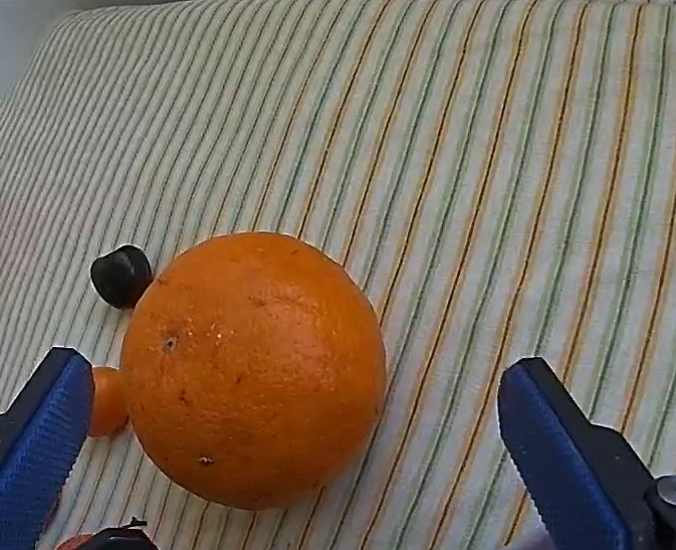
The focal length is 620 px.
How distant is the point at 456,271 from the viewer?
17.5cm

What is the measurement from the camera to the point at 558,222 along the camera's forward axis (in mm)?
163

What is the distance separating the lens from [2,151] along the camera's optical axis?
0.337 m

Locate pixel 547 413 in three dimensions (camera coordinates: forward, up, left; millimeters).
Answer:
(95, -23, -34)

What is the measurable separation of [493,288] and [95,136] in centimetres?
21.6

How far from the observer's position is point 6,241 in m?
0.304

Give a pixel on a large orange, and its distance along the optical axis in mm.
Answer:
(253, 368), 134 mm

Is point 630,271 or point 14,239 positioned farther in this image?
point 14,239

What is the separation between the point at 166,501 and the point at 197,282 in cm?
9.7

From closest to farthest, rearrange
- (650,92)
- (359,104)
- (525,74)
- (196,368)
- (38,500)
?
(38,500)
(196,368)
(650,92)
(525,74)
(359,104)

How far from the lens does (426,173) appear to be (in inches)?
7.45

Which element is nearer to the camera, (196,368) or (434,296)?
(196,368)

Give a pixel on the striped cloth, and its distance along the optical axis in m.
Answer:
(638, 187), 0.154 m

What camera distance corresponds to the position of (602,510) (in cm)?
7.5

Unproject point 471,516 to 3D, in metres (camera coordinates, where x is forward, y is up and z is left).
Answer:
(0.152, -0.064, -0.035)

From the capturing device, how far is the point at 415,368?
17.2cm

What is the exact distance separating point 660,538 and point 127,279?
0.201 meters

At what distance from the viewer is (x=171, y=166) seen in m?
0.250

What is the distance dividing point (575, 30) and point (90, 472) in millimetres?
235
